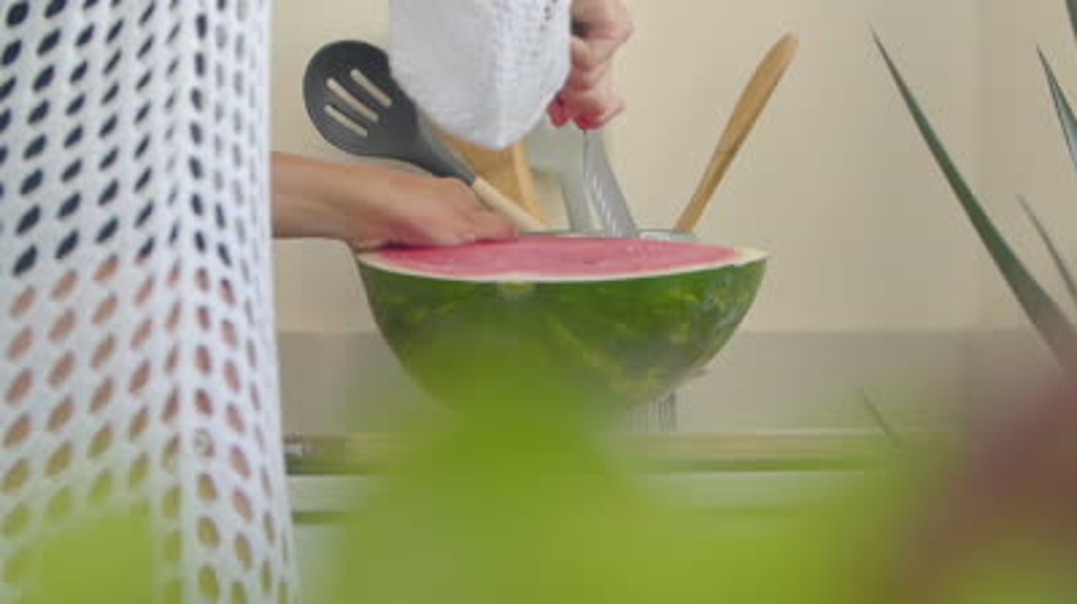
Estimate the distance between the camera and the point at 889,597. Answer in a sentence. In this image, the depth of the point at 889,597 is roughly 0.54 m.
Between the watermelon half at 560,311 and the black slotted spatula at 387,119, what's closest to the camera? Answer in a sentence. Between the watermelon half at 560,311 and the black slotted spatula at 387,119, the one that comes first in depth is the watermelon half.
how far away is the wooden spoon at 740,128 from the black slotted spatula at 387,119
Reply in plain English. Straight-line distance, the black slotted spatula at 387,119 to the wooden spoon at 740,128: 0.24 m.
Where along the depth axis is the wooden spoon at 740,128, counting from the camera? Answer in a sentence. The distance between the lens and the wooden spoon at 740,128 is 1.58 m.
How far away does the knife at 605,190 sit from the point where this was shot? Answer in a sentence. The estimated depth of the knife at 605,190 from the camera is 1.62 m.
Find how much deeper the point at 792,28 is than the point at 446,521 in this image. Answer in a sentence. Seen from the camera, the point at 792,28 lies further off than the point at 446,521 by about 1.23 m.
